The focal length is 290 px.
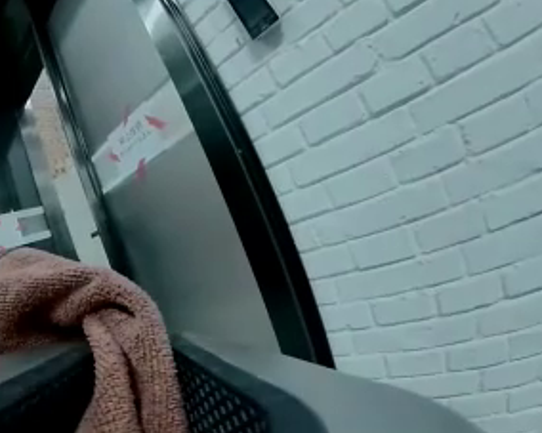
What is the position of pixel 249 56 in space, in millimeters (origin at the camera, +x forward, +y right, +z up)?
(580, -26, 337)

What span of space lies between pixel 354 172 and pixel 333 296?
250 mm

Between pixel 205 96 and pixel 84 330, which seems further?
pixel 205 96

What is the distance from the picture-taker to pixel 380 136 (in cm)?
52.9

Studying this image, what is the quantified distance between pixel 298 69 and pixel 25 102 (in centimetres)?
247.6

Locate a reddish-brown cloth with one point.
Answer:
(104, 380)

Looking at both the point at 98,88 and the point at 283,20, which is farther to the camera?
the point at 98,88

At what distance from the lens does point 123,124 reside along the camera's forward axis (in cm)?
105.8

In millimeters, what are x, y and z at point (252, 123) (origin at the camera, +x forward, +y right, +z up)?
(614, -31, 197)

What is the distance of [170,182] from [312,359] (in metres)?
0.72

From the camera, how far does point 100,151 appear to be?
1175 mm

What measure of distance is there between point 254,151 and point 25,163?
7.084 feet

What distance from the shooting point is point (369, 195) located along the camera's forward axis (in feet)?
1.83

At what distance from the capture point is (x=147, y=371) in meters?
0.08

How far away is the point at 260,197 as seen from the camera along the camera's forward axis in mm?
613

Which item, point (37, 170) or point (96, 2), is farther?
point (37, 170)

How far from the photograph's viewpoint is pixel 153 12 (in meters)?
0.59

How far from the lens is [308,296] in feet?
2.10
